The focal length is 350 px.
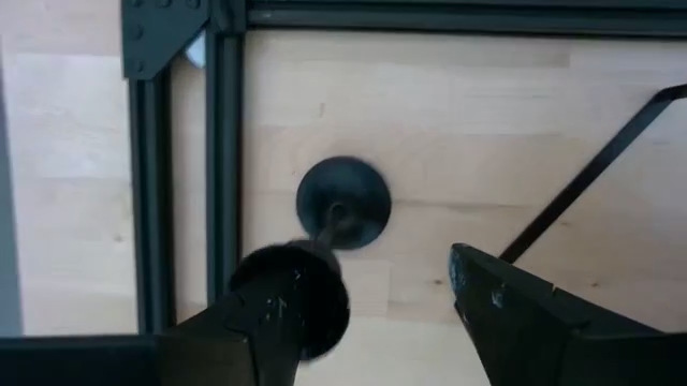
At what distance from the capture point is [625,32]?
211mm

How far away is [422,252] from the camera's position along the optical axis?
9.96 inches

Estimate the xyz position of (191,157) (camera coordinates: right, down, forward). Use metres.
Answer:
(-0.114, -0.029, 0.256)

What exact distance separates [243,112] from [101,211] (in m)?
0.140

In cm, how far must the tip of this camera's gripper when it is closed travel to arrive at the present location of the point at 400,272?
15.6

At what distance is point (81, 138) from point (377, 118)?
0.738ft

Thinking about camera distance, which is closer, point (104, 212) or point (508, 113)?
point (508, 113)

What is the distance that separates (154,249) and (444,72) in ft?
0.789

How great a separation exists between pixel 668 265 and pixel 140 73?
381 millimetres

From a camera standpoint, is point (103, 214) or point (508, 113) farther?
point (103, 214)

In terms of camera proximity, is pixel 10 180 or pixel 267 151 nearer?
pixel 267 151

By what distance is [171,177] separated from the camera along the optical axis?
25.5 centimetres

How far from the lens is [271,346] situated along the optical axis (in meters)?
0.069

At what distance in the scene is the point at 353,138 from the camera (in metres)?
0.244

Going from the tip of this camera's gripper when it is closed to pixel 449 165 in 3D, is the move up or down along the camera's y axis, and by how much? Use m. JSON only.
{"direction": "up", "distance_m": 0.040}

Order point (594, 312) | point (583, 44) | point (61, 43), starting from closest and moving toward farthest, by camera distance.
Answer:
1. point (594, 312)
2. point (583, 44)
3. point (61, 43)

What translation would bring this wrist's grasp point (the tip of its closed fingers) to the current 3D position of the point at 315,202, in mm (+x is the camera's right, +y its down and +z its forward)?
(-32, -15, 132)

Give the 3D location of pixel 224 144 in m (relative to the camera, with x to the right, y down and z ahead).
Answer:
(-0.083, -0.036, 0.237)

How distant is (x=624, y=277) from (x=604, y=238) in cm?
3.2

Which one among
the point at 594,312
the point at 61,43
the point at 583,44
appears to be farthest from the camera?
the point at 61,43

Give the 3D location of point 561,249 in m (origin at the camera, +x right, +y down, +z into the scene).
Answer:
(0.151, 0.037, 0.242)

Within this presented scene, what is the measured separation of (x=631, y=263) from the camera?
0.785 ft

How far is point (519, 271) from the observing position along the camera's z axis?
0.084 meters

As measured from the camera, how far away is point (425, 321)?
263 millimetres

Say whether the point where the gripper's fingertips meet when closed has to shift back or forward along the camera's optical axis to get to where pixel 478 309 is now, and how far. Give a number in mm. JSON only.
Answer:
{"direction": "back", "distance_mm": 22}

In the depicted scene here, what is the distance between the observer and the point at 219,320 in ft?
0.205

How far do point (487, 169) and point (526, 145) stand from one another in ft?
0.097
